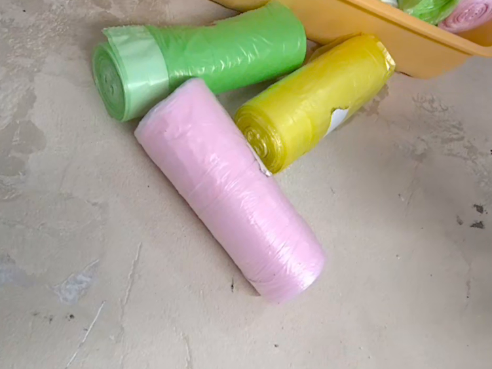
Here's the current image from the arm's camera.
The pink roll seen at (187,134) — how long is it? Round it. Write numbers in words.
Thirteen centimetres
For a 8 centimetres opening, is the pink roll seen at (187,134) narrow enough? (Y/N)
Y
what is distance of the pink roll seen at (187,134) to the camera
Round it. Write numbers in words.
Twenty-five centimetres
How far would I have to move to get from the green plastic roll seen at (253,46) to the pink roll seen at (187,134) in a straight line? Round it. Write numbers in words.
Eight centimetres
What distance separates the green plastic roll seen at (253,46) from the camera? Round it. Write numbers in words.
Twenty-nine centimetres
